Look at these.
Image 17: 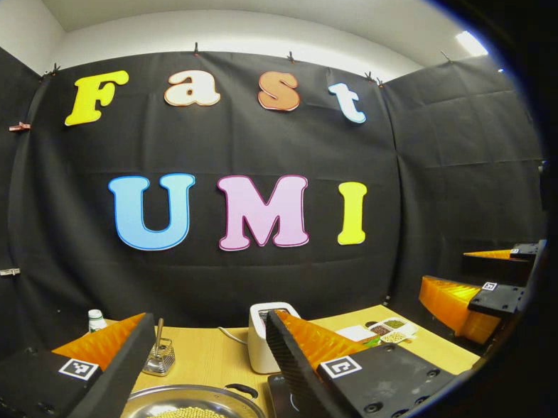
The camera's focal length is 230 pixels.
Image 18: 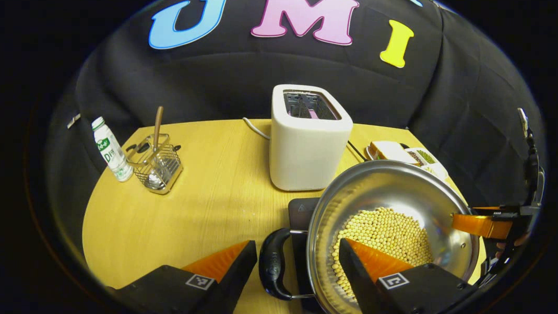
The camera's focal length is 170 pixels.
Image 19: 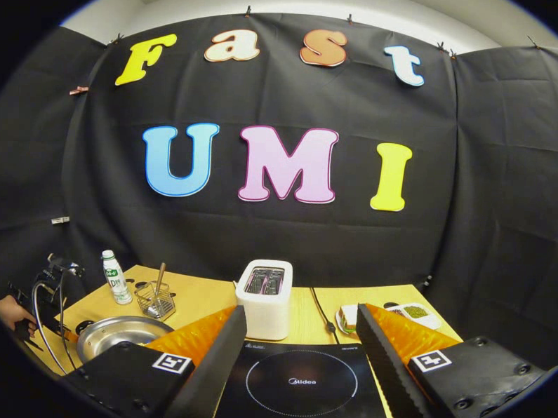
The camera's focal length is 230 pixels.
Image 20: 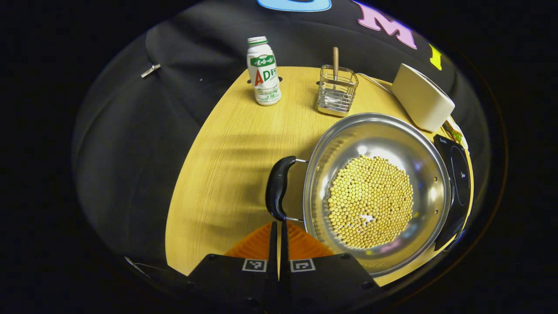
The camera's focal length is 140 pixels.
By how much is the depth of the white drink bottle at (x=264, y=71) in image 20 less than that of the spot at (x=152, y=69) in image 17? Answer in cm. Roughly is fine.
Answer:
52 cm
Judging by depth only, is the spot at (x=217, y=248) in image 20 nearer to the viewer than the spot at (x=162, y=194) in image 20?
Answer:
yes
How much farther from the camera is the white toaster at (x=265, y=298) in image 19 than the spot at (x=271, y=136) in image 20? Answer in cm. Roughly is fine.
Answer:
20 cm
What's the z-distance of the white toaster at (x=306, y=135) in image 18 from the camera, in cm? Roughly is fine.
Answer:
22 cm
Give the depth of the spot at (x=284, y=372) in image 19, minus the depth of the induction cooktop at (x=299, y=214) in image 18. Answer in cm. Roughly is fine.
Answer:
12 cm
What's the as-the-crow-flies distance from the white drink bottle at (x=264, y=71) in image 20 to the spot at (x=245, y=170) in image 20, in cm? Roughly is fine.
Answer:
22 cm
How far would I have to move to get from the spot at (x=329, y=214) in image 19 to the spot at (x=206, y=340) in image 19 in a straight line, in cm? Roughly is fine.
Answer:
85 cm
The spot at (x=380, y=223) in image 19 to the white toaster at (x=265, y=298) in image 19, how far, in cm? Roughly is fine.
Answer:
66 cm
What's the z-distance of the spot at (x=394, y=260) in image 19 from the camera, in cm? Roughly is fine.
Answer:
94 cm
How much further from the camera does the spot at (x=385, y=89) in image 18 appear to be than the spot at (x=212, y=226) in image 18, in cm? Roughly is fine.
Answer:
31 cm
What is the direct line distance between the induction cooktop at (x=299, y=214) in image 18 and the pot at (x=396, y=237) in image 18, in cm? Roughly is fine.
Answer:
16 cm
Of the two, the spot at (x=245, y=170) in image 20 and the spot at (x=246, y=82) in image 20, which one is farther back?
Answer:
the spot at (x=246, y=82) in image 20
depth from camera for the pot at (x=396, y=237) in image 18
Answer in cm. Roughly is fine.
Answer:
18 cm
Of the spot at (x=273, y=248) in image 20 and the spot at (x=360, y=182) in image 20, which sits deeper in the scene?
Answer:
the spot at (x=360, y=182) in image 20
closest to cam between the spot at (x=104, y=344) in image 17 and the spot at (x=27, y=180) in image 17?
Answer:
the spot at (x=104, y=344) in image 17
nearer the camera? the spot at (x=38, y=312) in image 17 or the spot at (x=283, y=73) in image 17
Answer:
the spot at (x=38, y=312) in image 17
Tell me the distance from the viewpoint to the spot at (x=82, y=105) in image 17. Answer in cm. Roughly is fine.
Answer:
62 cm
